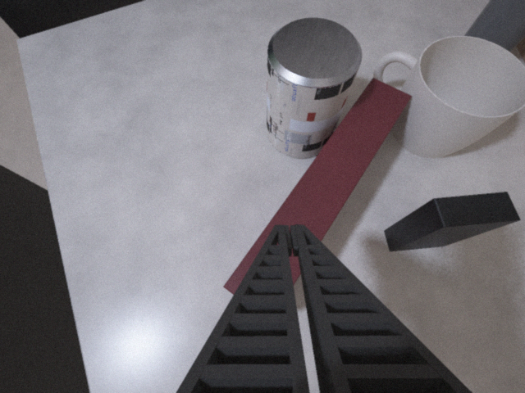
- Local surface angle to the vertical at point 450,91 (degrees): 10
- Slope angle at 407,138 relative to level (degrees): 79
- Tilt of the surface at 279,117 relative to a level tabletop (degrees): 90
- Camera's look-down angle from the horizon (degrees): 68
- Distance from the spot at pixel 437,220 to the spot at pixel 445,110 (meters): 0.105
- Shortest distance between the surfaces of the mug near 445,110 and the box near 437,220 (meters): 0.069
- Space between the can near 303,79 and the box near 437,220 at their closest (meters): 0.103
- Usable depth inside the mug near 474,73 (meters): 0.071
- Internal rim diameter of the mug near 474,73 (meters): 0.092
